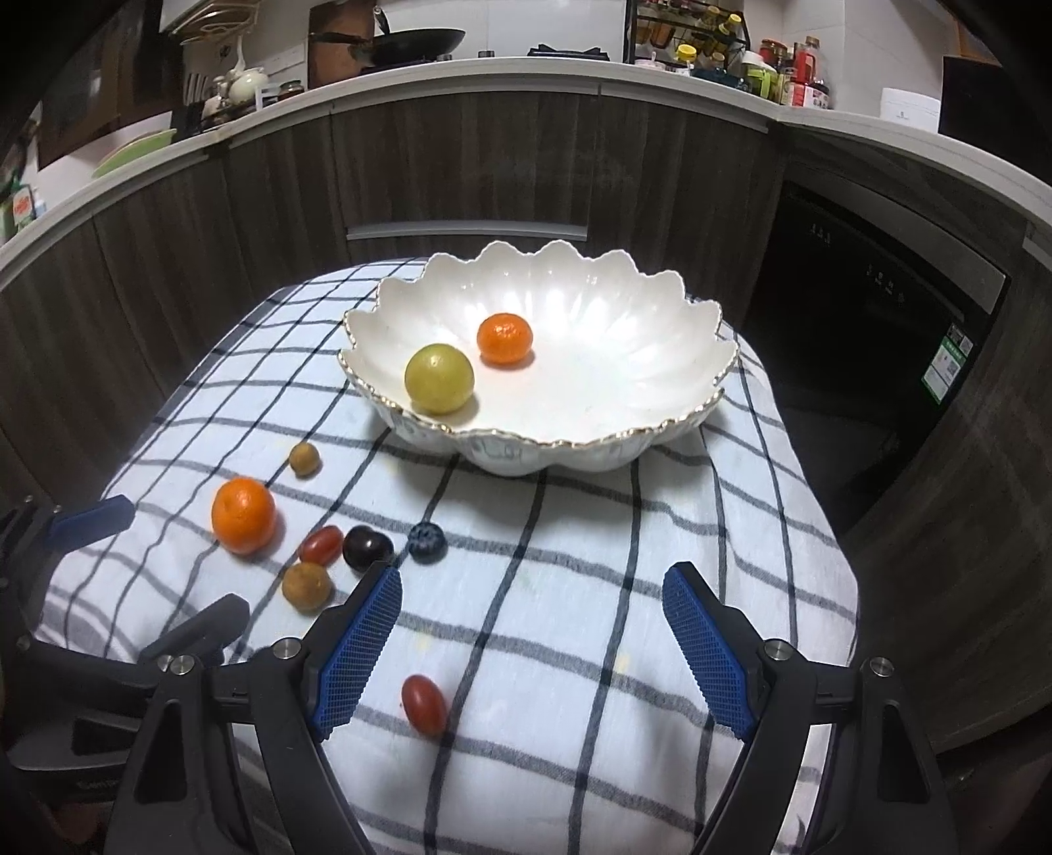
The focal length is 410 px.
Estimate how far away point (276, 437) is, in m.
0.273
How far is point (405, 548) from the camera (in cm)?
21.7
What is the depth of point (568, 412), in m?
0.287
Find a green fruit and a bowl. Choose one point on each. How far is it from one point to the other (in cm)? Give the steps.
Green fruit: pixel (440, 378), depth ≈ 25.3 cm
Bowl: pixel (626, 366), depth ≈ 32.7 cm
Difference in the image plane ≈ 14.0 cm
Depth difference = 32.7 − 25.3 = 7.4 cm
Straight-line distance = √(difference in the image plane² + depth difference²) = √(14.0² + 7.4²) = 15.8 cm
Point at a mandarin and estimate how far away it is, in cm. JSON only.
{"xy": [242, 506], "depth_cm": 19.0}
